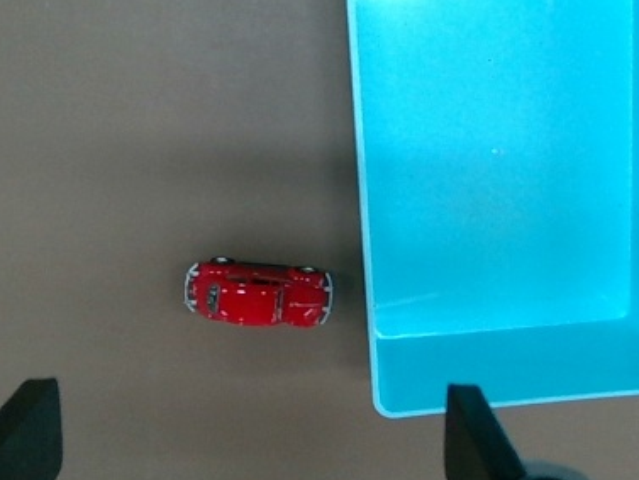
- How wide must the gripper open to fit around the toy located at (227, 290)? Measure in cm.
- Around 4.7 centimeters across.
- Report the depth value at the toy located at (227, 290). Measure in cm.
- The toy located at (227, 290) sits about 49.8 centimeters away.
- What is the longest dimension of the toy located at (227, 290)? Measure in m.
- 0.114 meters, roughly.
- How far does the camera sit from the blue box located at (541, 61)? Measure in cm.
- Depth: 50.9 centimeters.
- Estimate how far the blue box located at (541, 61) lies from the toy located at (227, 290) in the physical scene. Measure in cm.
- Approximately 29.9 centimeters.
